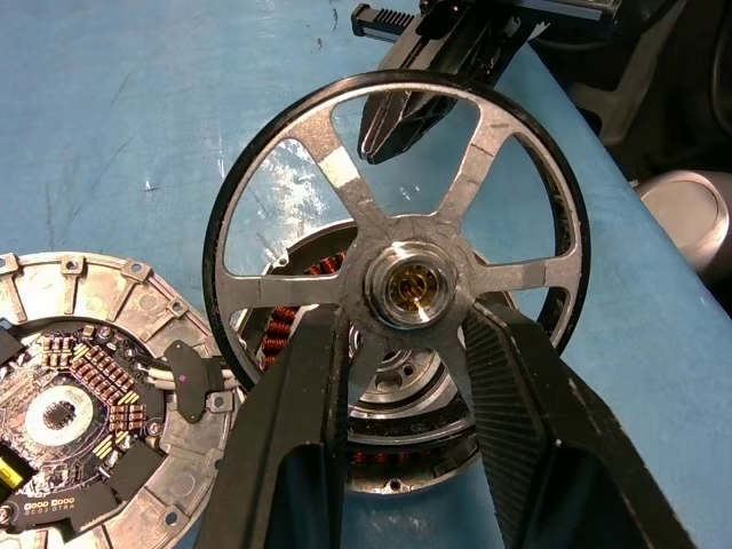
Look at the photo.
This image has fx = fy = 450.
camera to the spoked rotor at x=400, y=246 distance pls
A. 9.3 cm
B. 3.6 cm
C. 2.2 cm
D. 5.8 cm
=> A. 9.3 cm
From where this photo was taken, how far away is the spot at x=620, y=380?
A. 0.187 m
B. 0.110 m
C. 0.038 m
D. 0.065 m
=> A. 0.187 m
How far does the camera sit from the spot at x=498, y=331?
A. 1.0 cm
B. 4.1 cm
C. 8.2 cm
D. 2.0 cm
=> C. 8.2 cm
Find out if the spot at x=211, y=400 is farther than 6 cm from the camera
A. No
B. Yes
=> B. Yes
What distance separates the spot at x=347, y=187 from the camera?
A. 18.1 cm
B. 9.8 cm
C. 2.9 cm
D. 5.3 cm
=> B. 9.8 cm
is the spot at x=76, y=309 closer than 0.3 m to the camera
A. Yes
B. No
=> A. Yes
